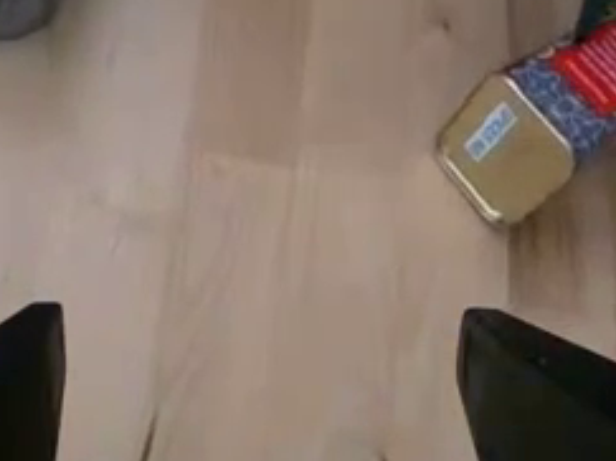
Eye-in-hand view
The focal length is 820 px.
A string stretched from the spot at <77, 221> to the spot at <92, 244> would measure 1.1 cm.
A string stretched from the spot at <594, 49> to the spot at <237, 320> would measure 16.7 cm.
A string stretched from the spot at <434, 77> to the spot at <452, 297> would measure 10.2 cm.
